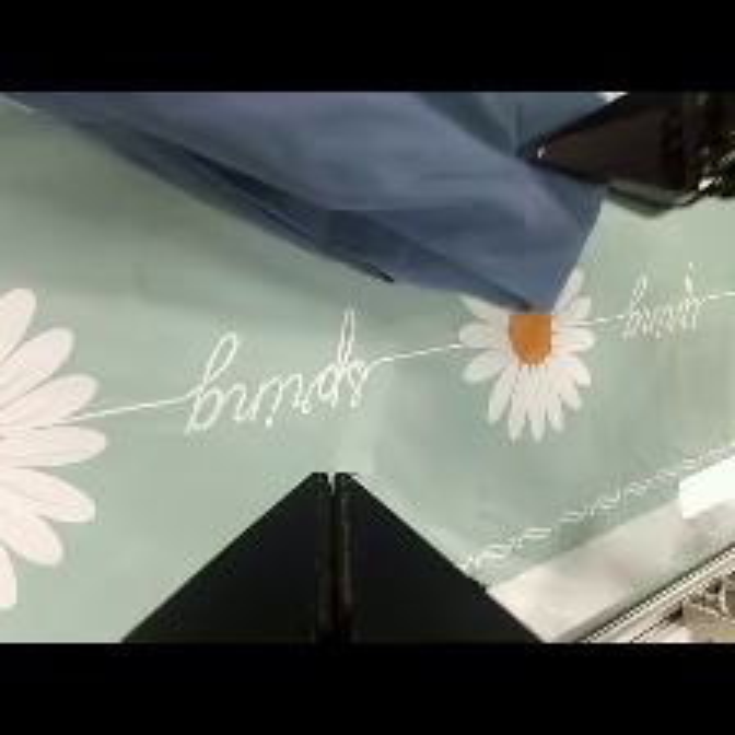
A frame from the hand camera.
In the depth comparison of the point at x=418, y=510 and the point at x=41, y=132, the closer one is the point at x=41, y=132.
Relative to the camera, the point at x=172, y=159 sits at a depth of 30.9cm.
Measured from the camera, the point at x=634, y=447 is 51.1cm away.
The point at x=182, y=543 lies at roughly 31.0cm from the camera.
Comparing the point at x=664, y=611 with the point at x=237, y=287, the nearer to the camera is the point at x=237, y=287.
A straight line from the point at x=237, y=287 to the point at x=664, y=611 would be 36.3cm long.
